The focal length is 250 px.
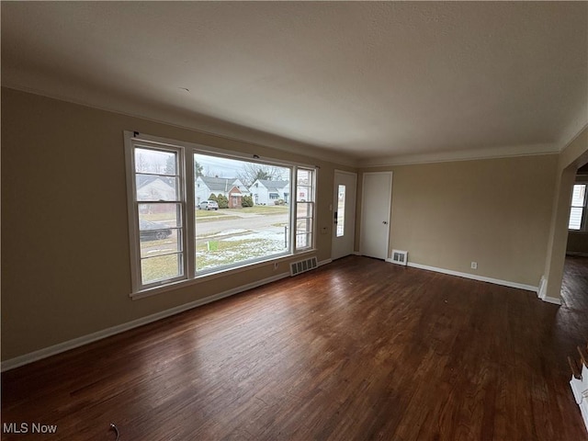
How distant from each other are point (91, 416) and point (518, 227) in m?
5.87

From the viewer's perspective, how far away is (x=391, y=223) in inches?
222

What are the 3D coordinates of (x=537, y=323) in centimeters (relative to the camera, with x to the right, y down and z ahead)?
(297, 126, 300)

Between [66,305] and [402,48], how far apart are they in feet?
11.3

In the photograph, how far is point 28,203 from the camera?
6.77ft

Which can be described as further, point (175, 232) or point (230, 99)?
point (175, 232)

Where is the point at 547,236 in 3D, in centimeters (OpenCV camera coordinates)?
(405, 26, 396)

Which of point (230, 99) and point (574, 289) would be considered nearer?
point (230, 99)

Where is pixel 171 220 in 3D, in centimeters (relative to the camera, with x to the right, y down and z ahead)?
(-152, -1, 305)

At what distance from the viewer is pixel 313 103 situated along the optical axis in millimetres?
2510

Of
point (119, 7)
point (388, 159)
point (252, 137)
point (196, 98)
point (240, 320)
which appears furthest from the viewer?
point (388, 159)

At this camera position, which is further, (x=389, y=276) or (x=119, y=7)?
(x=389, y=276)

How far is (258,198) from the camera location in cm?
414

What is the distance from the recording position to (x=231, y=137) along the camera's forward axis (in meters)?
3.50

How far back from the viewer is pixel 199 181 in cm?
328

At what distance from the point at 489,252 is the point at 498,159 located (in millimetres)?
1643

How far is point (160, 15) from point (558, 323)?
488 centimetres

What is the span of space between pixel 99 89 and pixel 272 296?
122 inches

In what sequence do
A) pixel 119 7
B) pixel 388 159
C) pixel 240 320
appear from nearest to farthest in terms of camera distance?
1. pixel 119 7
2. pixel 240 320
3. pixel 388 159

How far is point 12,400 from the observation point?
1.76m

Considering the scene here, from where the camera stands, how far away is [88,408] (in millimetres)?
1701

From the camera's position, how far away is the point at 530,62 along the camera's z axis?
165 centimetres

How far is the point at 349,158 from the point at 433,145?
6.24ft
